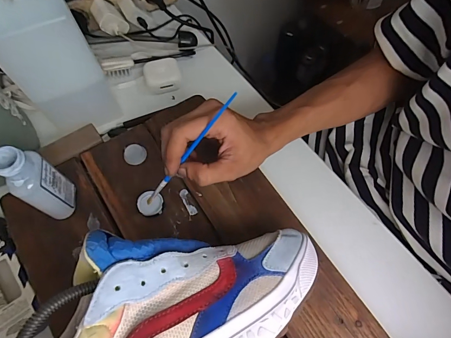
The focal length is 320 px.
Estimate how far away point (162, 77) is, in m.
0.47
